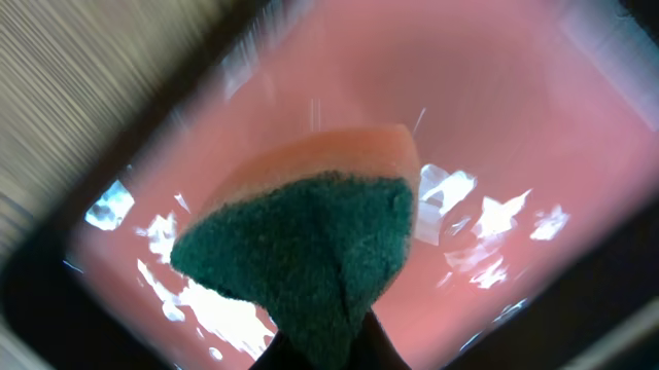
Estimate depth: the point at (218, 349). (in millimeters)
173 millimeters
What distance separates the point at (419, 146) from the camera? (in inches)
5.9 inches
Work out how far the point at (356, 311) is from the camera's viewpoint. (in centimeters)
6.9 centimeters
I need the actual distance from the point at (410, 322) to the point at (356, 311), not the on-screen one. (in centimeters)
10.8 centimeters
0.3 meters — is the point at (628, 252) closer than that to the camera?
yes
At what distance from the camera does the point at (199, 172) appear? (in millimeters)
158 millimeters
